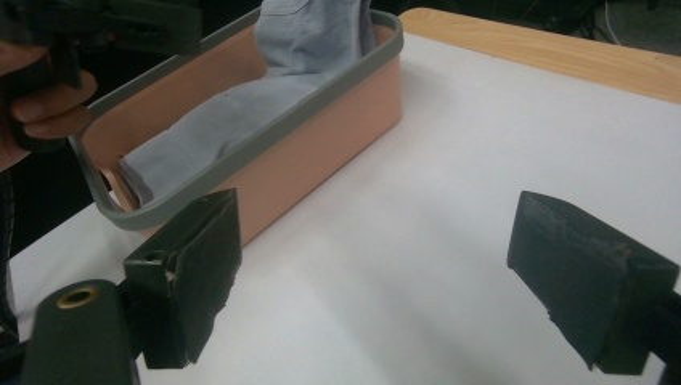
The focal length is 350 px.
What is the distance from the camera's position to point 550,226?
0.258 ft

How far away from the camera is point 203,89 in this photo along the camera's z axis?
0.38m

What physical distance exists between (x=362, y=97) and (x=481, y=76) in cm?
15.1

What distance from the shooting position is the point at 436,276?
23.2 cm

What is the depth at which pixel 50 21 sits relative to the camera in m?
0.16

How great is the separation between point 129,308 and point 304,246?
0.21 m

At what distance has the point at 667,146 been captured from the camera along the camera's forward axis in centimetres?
25.1

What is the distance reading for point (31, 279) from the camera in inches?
12.74

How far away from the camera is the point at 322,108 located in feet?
0.83

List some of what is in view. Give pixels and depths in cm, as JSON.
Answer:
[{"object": "pink bin", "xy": [322, 140], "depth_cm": 27.5}]

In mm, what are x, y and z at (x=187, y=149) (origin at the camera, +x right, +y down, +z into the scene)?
(-143, -39, 325)

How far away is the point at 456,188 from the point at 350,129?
98 millimetres

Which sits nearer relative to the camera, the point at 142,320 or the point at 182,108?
the point at 142,320

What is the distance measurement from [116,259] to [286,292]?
0.17 metres

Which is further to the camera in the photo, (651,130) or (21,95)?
(651,130)

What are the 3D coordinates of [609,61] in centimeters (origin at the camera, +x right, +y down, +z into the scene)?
(27.3, -13.2, 35.1)

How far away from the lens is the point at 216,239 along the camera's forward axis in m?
0.08

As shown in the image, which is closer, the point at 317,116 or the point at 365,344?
the point at 365,344
